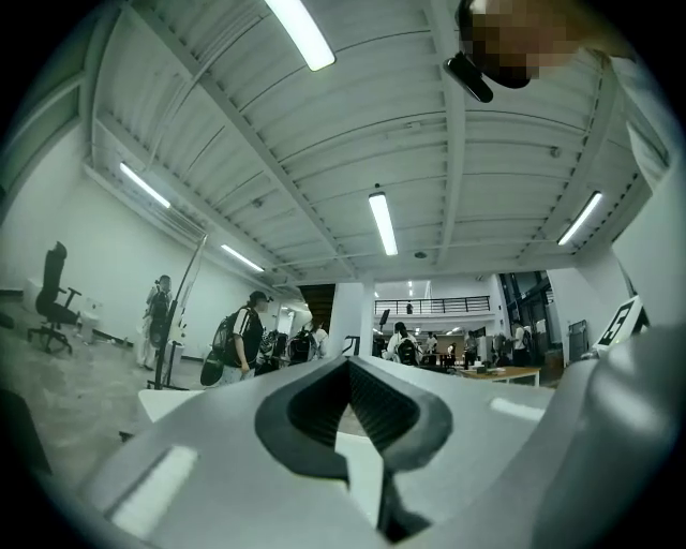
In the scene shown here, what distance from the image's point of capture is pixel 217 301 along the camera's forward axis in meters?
3.408

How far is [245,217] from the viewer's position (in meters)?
2.482

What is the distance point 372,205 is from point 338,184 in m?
0.529

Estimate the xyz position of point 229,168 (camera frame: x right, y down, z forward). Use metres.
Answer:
(-1.480, -1.374, 1.618)

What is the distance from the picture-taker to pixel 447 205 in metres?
1.716

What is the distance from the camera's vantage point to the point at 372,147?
136.4 centimetres

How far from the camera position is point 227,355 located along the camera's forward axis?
1.243m

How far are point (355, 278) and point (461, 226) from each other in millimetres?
2389

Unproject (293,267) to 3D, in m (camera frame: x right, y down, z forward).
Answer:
(-1.330, -0.184, 4.113)

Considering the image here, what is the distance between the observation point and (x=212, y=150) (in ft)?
4.425

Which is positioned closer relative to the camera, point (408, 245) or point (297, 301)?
point (408, 245)

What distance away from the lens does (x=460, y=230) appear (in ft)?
7.241

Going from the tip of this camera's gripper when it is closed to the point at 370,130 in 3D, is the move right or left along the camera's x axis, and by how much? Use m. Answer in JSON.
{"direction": "right", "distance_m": 0.237}

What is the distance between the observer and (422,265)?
322.6cm

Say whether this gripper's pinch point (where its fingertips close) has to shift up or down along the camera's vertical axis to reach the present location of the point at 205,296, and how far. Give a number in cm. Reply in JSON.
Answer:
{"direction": "down", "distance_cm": 46.9}

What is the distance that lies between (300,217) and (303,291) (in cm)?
279.3

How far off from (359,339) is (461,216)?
3.031 meters

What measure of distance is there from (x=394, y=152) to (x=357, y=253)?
5.818 feet

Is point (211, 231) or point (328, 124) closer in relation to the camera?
point (328, 124)

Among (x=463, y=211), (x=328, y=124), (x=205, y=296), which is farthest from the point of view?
(x=205, y=296)

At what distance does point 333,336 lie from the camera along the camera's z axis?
3.600m

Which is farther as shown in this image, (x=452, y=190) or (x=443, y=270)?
(x=443, y=270)

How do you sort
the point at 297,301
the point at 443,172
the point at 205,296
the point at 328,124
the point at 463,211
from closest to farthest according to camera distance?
the point at 328,124
the point at 443,172
the point at 463,211
the point at 205,296
the point at 297,301

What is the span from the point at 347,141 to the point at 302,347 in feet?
8.028

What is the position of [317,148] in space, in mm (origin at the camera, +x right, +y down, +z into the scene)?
(-274, -1317, 1426)

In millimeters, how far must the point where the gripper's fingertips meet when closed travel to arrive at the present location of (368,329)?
3227

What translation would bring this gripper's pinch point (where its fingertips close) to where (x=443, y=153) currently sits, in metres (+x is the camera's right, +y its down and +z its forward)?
(1.001, -1.286, 1.158)
